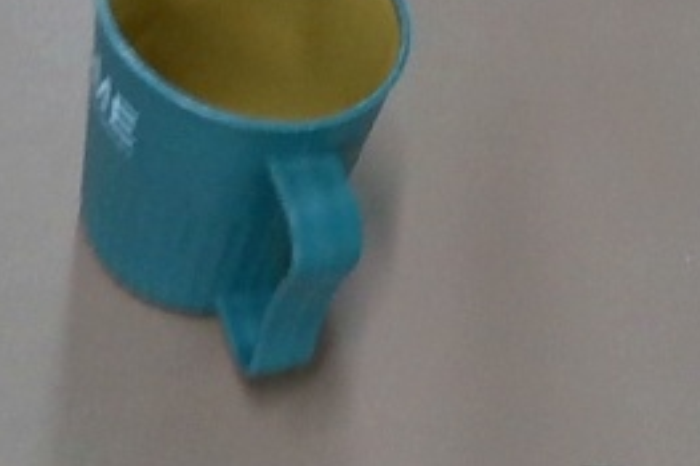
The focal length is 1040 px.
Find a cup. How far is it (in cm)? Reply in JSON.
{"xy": [248, 33], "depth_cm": 31.4}
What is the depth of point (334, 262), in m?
0.243
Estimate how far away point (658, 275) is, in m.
0.363
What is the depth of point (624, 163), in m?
0.396
